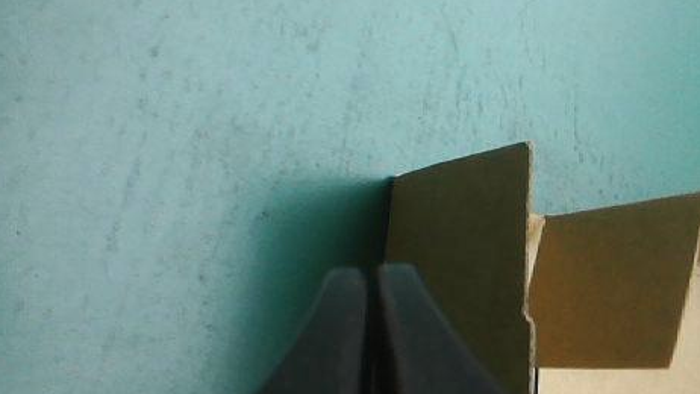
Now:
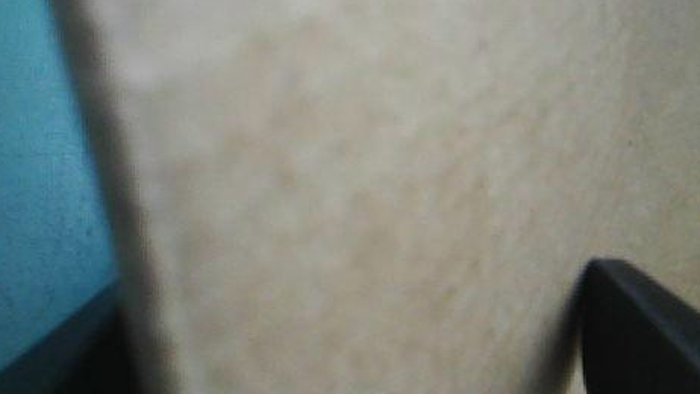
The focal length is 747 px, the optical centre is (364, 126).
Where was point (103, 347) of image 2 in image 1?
on the gripper
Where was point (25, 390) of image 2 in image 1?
on the gripper
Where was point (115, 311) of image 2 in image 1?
on the gripper
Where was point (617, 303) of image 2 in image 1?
on the gripper
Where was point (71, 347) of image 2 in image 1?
on the gripper
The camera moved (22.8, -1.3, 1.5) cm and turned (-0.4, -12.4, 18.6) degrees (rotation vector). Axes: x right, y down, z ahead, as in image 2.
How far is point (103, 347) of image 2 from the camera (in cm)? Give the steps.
Match in image 1: it moves with the camera, so can't triangulate
Estimated depth ≈ 9.6 cm
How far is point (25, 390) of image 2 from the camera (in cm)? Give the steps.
Match in image 1: it moves with the camera, so can't triangulate
Estimated depth ≈ 8.4 cm
